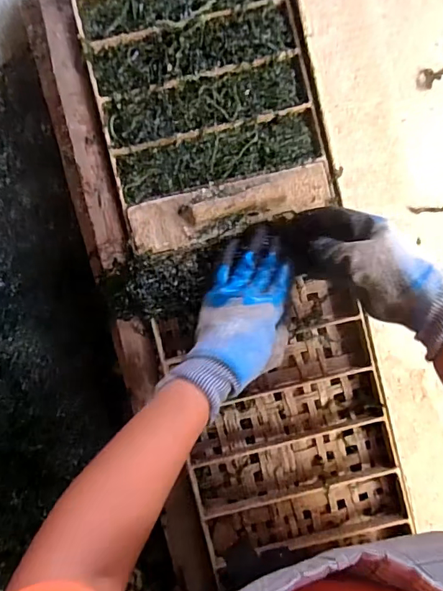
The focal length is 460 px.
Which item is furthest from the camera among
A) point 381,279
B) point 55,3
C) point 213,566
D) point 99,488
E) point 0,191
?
point 0,191

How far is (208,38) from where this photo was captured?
531mm

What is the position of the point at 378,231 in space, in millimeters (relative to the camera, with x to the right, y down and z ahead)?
(140, -55, 420)

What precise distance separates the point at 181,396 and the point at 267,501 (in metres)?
0.209

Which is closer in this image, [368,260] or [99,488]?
[99,488]

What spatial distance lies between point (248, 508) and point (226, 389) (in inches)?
7.27

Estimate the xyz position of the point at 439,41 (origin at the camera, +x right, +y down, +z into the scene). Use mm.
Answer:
(236, -271, 527)

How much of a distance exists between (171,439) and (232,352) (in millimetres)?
103

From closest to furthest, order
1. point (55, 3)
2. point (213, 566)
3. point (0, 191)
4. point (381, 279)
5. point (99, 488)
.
1. point (99, 488)
2. point (381, 279)
3. point (213, 566)
4. point (55, 3)
5. point (0, 191)

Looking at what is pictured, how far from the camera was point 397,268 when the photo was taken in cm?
38.8

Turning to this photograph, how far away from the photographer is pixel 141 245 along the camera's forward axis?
51.1 cm

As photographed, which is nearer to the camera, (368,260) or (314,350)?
(368,260)

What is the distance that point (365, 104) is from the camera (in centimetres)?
52.4

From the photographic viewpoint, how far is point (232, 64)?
1.749ft

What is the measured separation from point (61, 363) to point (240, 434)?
24.9 cm

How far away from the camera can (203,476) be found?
52.5cm

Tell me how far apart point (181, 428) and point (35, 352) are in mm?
277

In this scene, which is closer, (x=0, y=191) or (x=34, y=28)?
(x=34, y=28)

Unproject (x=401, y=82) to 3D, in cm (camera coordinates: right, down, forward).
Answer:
(19.6, -22.9, 52.7)

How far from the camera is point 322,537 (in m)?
0.522

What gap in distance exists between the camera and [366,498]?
530mm

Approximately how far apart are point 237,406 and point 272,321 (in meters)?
0.136

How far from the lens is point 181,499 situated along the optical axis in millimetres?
507
